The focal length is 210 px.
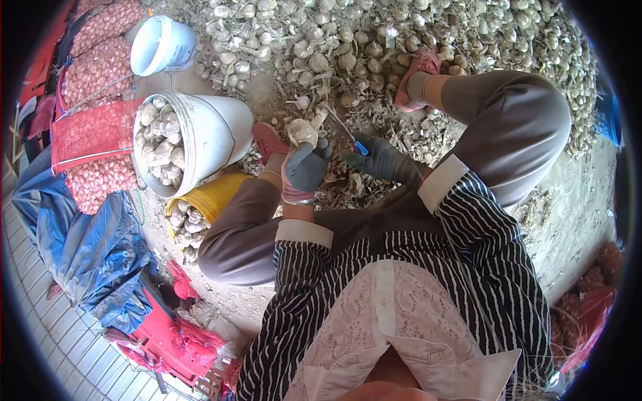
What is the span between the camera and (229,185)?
65.5 centimetres

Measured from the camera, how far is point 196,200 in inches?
20.06

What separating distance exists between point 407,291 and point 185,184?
20.47 inches

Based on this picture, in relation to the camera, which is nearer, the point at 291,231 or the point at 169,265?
the point at 291,231

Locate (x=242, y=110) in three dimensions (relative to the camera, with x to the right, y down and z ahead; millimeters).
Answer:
(-253, -299, 623)

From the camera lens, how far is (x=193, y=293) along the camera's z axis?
133.8cm

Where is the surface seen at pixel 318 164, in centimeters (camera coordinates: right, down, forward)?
(0.2, -6.8, 41.2)

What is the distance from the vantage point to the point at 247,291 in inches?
45.57

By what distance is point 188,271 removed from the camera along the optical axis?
1289 millimetres

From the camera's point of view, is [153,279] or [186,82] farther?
[153,279]

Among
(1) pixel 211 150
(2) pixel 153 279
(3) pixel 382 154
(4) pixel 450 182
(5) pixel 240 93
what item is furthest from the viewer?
(2) pixel 153 279

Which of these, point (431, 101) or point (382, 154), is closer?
point (382, 154)

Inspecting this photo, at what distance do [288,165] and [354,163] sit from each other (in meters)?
0.120

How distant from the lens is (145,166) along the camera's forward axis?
1.580 feet

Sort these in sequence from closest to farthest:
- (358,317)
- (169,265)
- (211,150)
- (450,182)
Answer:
(358,317)
(450,182)
(211,150)
(169,265)

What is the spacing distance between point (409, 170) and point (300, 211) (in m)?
0.227

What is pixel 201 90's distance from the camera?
27.80 inches

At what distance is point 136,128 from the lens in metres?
0.423

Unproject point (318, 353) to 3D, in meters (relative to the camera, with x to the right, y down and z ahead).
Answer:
(0.002, 0.184, 0.192)

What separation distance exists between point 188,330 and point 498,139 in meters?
1.990

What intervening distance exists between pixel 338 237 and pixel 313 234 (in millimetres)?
73

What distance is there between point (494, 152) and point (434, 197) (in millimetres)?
134

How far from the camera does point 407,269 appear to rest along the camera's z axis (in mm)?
259
